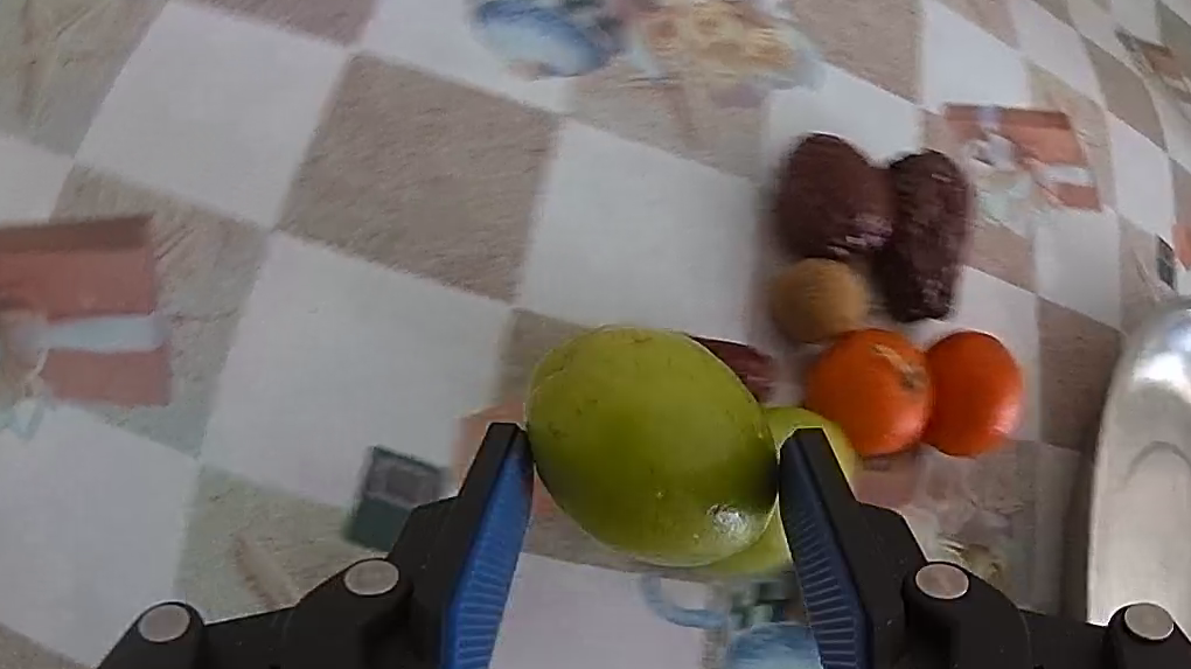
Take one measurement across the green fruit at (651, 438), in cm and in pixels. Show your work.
Actual size ≈ 4.2 cm
Opposite edges: (651, 330), (651, 562)
Size in the image = 562 - 330 = 232 px
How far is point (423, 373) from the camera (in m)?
0.167
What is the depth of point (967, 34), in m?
0.291
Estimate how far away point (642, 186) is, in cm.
20.9
